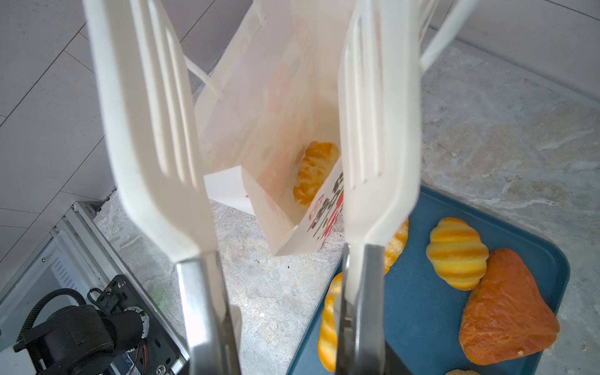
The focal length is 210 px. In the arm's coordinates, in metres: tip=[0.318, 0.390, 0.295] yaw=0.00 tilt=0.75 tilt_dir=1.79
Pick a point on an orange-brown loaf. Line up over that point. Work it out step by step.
Orange-brown loaf: pixel (509, 327)
Going straight down, the gripper lands at: (320, 278)
Gap right in the picture ≈ 0.231 m
Gap up in the picture ≈ -0.049 m
Picture right, in the arm's axes = (cos(yaw), sin(yaw)) = (cos(0.00), sin(0.00)) = (1.000, 0.000)
Picture up, in the arm's axes = (-sin(yaw), cos(yaw)) = (0.000, 1.000)
Move = gap right × picture right + gap up × picture up = 0.231 × (1.000, 0.000) + (-0.049) × (0.000, 1.000) = (0.231, -0.049) m
Goal = tip + move = (0.318, 0.390) + (0.231, -0.049) = (0.549, 0.341) m
Length of the move = √(0.231² + (-0.049)²) = 0.236 m
Lined up before the move (within 0.02 m)? 0.236 ≥ 0.02, so no
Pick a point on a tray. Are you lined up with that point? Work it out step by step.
Tray: pixel (423, 305)
Going straight down, the gripper lands at: (320, 278)
Gap right in the picture ≈ 0.152 m
Gap up in the picture ≈ -0.035 m
Picture right, in the arm's axes = (cos(yaw), sin(yaw)) = (cos(0.00), sin(0.00)) = (1.000, 0.000)
Picture up, in the arm's axes = (-sin(yaw), cos(yaw)) = (0.000, 1.000)
Move = gap right × picture right + gap up × picture up = 0.152 × (1.000, 0.000) + (-0.035) × (0.000, 1.000) = (0.152, -0.035) m
Goal = tip + move = (0.318, 0.390) + (0.152, -0.035) = (0.470, 0.355) m
Length of the move = √(0.152² + (-0.035)²) = 0.156 m
Lined up (within 0.02 m)? 0.156 ≥ 0.02, so no
